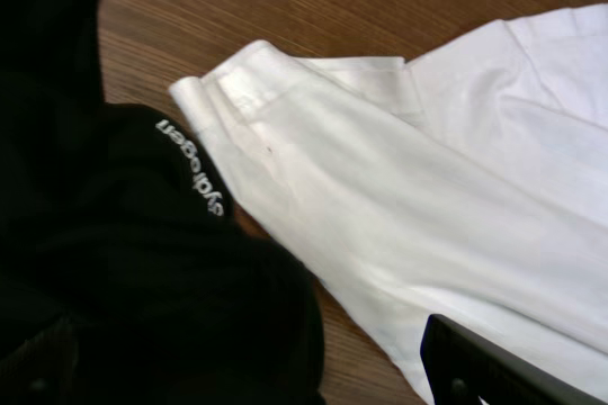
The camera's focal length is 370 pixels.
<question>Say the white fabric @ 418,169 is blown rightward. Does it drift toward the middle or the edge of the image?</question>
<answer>The edge.</answer>
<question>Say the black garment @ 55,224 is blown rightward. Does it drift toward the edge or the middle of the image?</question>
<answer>The middle.</answer>
